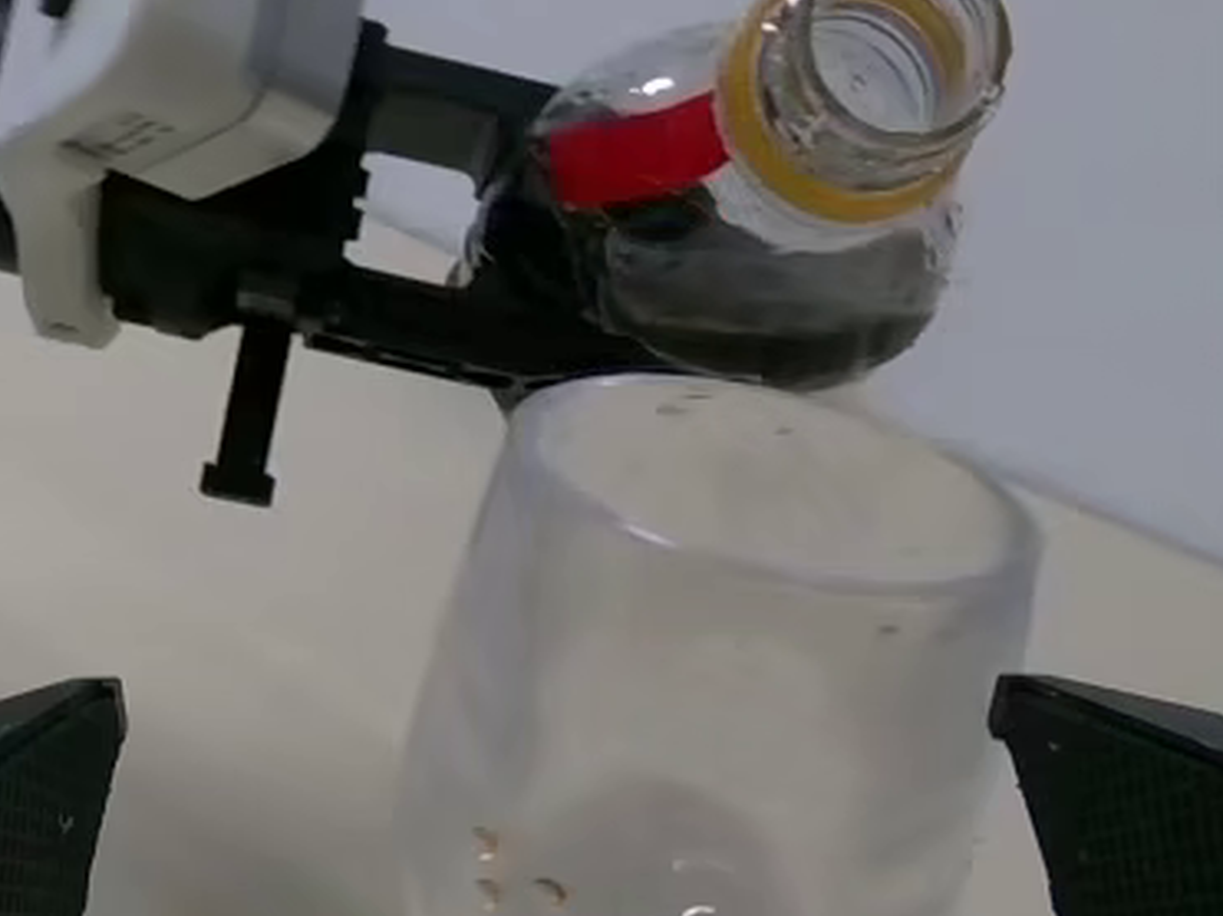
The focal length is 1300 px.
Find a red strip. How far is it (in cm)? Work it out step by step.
Location: (601, 166)
Edge pixels: (627, 115), (647, 198)
Span in pixels = √((647 − 627)² + (198 − 115)²) = 85 px
True span ≈ 1.1 cm
Depth = focal length × true span / span in pixels = 1300 × 1.1 / 85 = 16.8 cm
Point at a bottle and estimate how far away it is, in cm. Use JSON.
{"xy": [733, 192], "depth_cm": 16.4}
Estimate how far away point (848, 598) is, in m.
0.128
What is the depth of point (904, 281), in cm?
17.4
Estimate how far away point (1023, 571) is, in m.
0.141
